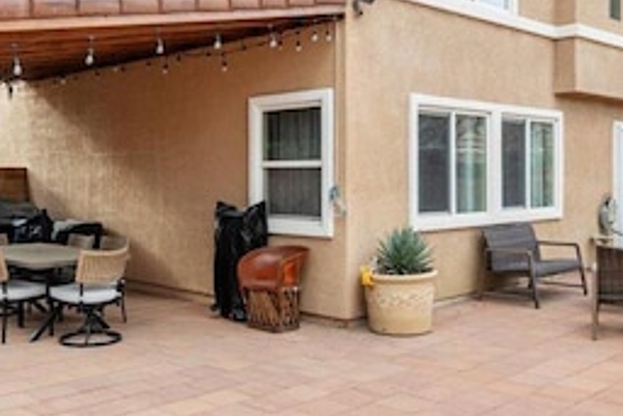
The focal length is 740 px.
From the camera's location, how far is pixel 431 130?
8.29 m

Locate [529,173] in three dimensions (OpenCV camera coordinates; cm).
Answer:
(280, -46, 989)

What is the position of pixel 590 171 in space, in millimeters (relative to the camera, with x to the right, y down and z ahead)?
(4020, -554, 11173)

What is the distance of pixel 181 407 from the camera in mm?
4889

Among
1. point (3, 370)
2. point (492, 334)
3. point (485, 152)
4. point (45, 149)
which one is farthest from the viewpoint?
point (45, 149)

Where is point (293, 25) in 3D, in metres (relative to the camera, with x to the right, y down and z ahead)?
(-0.20, -1.84, 7.33)

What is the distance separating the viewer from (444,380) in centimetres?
567

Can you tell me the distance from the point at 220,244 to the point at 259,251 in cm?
70

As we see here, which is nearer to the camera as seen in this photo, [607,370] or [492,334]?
[607,370]

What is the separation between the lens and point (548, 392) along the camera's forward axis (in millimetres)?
5413

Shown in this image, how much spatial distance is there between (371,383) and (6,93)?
9.79m

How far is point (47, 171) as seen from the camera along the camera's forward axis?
11.4 metres

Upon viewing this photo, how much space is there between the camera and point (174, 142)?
8.96 m

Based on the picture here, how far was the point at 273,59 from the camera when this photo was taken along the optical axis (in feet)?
25.4

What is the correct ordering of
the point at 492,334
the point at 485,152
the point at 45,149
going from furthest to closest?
the point at 45,149
the point at 485,152
the point at 492,334

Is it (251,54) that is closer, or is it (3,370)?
(3,370)

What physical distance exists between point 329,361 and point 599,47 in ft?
22.0

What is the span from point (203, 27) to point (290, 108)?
4.69 ft

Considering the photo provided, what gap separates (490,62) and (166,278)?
188 inches

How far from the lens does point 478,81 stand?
28.8ft

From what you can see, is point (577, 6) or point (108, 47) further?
point (577, 6)

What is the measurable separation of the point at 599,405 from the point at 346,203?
2921 millimetres

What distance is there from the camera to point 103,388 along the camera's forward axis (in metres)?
5.30
